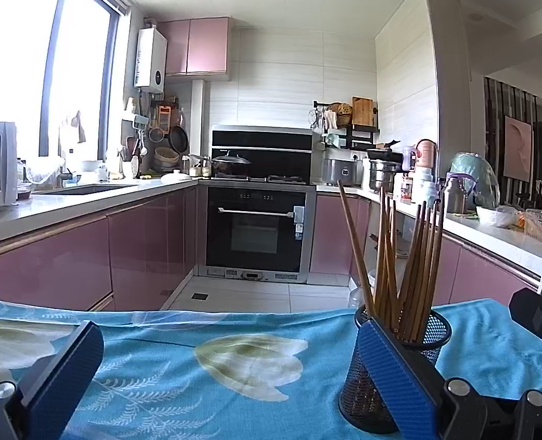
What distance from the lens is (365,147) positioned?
2856 millimetres

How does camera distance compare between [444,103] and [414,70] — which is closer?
[444,103]

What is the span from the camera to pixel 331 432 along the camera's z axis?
229 millimetres

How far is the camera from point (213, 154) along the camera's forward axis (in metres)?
2.80

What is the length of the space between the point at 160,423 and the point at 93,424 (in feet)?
0.19

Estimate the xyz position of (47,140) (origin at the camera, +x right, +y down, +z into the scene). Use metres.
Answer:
(-1.267, -0.483, 1.473)

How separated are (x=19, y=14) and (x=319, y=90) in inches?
99.06

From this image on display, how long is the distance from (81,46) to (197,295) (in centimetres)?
198.2

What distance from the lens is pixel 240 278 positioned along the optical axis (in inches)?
100.74

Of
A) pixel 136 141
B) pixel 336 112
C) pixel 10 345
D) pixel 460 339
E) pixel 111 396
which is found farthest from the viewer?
pixel 336 112

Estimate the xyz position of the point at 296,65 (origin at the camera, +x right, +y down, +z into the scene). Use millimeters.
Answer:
(272, -1465, 2783)

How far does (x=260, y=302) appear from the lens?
217.0 centimetres

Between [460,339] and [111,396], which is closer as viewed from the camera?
[111,396]

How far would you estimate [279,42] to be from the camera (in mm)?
2736

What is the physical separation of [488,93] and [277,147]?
8.566 ft

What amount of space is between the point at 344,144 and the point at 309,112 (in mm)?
444

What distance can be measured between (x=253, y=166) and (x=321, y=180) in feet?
2.03

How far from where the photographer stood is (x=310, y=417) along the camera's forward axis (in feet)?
0.82

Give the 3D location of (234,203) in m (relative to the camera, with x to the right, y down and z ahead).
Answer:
(-0.274, -0.130, 2.437)

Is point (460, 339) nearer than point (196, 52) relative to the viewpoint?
Yes

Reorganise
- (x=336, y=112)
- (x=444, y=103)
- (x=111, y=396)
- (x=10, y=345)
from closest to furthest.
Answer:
(x=111, y=396) → (x=10, y=345) → (x=444, y=103) → (x=336, y=112)

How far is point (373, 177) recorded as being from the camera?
7.278 feet

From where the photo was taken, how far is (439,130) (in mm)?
1665
